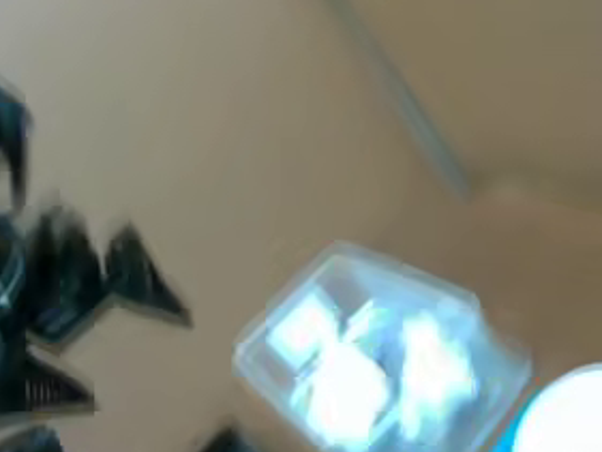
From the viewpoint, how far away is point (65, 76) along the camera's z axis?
91.2 centimetres

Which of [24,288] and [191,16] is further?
[191,16]

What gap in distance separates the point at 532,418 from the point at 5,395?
0.40 meters

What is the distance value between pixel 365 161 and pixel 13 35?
1.653ft

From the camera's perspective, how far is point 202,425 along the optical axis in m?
1.05

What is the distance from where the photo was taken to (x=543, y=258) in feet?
2.73

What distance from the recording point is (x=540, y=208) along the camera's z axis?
89.0 centimetres

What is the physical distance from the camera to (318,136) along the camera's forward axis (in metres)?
1.04

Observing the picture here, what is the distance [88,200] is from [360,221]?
0.40 m

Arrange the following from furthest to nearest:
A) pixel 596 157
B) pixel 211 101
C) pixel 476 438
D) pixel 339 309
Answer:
pixel 211 101 > pixel 339 309 > pixel 596 157 > pixel 476 438

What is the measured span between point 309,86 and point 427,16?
277 mm

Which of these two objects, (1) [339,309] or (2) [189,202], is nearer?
(1) [339,309]

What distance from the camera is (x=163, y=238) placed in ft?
3.24

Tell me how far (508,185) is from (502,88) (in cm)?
18.4

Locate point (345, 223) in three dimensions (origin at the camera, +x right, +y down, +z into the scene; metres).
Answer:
(0.074, -0.004, 1.088)

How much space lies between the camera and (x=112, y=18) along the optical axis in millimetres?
918

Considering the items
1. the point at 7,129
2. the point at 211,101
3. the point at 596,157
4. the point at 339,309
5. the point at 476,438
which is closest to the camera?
the point at 7,129

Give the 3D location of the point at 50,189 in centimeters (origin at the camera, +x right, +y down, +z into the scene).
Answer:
(-31.2, -4.7, 93.0)

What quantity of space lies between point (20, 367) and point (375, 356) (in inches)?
16.68

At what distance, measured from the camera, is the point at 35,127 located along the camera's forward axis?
2.999 feet

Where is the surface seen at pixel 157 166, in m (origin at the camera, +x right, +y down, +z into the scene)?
(-0.188, -0.081, 0.968)

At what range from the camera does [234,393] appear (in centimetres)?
104.3

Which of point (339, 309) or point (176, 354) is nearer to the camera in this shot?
point (339, 309)
